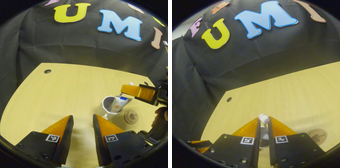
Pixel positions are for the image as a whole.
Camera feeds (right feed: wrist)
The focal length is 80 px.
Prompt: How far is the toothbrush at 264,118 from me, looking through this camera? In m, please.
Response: 0.123 m

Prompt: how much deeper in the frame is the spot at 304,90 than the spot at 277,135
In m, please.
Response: 0.228 m

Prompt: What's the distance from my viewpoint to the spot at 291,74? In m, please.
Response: 0.459 m

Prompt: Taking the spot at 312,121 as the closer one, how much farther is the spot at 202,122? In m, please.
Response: 0.435 m

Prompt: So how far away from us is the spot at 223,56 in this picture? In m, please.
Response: 0.561 m

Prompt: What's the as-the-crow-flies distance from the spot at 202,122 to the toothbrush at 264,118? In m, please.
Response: 0.885 m

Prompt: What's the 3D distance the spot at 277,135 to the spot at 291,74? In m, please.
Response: 0.461 m

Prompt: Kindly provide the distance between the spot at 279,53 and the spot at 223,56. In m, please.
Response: 0.431 m

